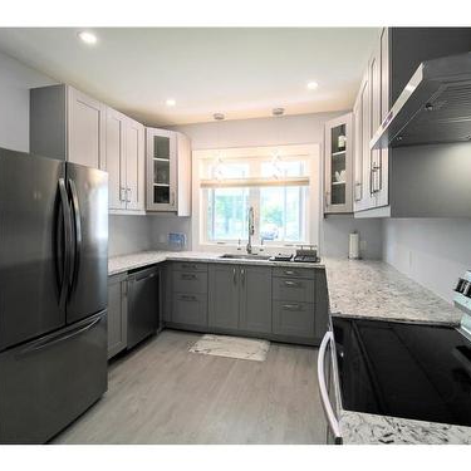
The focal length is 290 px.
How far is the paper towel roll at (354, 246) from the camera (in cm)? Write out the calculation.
Endpoints: (354, 232), (353, 259)
Actual size: about 30.5 cm
Size in pixels = sqrt((354 - 353)^2 + (259 - 232)^2) = 27 px
Depth = focal length * actual size / size in pixels = 290 * 30.5 / 27 = 327.6 cm
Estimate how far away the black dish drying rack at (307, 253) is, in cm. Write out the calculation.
Endpoints: (292, 257), (319, 258)
Actual size: about 30.8 cm
Size in pixels = sqrt((319 - 292)^2 + (258 - 257)^2) = 27 px
Depth = focal length * actual size / size in pixels = 290 * 30.8 / 27 = 330.8 cm
